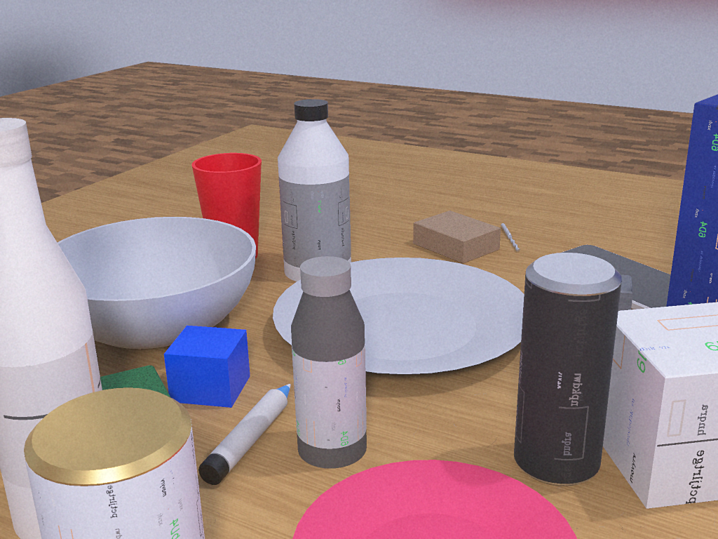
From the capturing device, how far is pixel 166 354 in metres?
0.595

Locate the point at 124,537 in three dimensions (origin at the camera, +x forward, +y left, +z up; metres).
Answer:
(0.371, 0.102, -0.116)

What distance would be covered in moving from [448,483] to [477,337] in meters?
0.196

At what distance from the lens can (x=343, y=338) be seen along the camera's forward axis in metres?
0.503

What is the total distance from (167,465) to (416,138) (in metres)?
4.085

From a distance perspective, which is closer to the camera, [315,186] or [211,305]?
[211,305]

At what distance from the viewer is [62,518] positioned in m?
0.367

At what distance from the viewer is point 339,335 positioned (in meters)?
0.502

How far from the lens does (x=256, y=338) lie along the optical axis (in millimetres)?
697

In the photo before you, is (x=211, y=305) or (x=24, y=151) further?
(x=211, y=305)

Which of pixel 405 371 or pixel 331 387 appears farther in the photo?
pixel 405 371

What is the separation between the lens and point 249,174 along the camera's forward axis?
801 millimetres

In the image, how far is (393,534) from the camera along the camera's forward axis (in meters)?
0.475

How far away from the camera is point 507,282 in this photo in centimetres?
74.3

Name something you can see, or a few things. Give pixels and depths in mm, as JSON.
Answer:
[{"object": "bottle", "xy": [329, 366], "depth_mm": 507}, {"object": "cup", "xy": [230, 189], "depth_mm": 798}]

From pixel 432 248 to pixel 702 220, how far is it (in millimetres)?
305

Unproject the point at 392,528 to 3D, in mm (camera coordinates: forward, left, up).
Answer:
(479, -19, -145)

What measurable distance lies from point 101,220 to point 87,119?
4.195m
